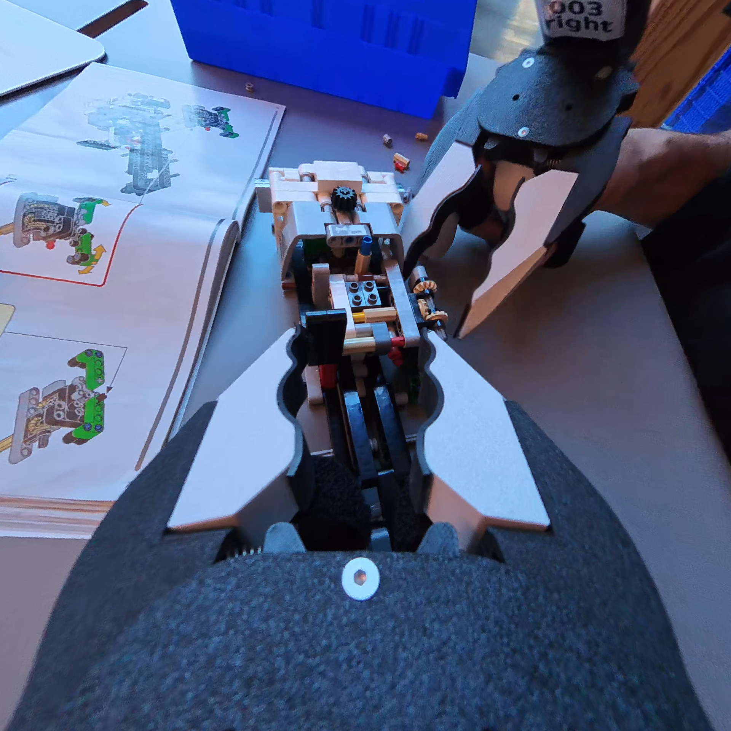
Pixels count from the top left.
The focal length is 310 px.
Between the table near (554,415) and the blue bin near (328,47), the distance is 15.5 in.
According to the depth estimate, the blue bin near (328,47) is 11.8 in from the camera.
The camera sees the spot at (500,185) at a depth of 8.0 in.
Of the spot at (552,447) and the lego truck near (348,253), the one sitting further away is the lego truck near (348,253).
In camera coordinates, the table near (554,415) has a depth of 7.8 in.
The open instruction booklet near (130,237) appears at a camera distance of 7.1 in.
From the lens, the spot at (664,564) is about 6.6 in away.
